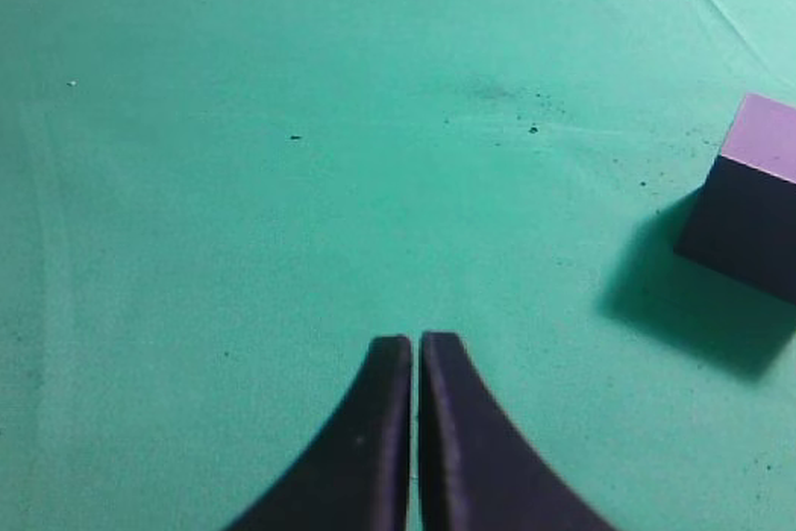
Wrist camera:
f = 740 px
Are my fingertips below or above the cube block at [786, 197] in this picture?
below
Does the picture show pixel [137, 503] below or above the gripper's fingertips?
below
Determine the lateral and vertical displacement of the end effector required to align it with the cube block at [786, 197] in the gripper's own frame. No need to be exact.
15 centimeters right and 4 centimeters down
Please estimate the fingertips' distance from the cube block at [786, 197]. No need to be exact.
~24 centimeters
